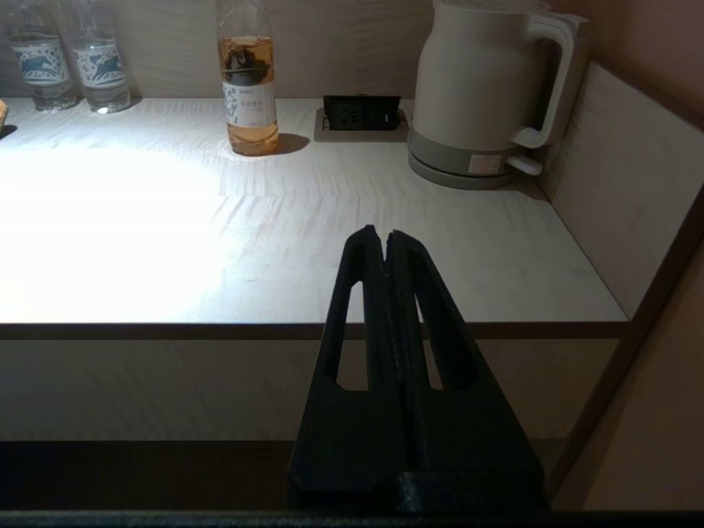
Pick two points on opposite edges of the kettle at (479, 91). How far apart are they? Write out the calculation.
True size ≈ 16.8 cm
Opposite edges: (417, 82), (572, 105)
Size in the image = √((572 - 417)² + (105 - 82)²) = 157 px
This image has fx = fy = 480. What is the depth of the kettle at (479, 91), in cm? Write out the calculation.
Distance = focal length × true size / size in the image = 480 × 16.8 / 157 = 51.4 cm
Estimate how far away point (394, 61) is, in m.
0.76
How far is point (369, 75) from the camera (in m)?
0.77
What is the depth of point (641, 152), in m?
0.37
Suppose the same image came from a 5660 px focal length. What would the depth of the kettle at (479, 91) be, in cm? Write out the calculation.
Distance = focal length × true size / size in the image = 5660 × 16.8 / 157 = 605.7 cm
